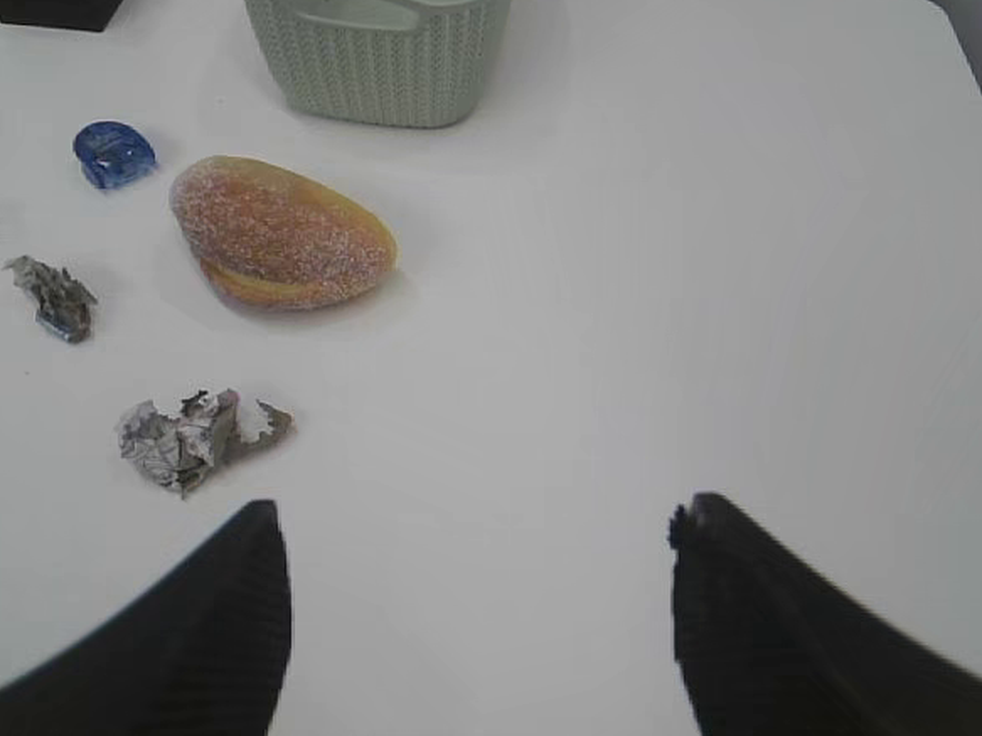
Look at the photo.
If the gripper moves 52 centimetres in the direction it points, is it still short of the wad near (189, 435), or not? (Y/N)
N
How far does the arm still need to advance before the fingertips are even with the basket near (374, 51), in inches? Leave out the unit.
15.0
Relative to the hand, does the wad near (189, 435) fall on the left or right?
left
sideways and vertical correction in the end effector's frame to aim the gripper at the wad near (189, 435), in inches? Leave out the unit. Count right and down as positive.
-4.8, 4.3
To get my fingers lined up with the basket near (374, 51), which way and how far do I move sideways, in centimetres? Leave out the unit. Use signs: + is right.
-5.0
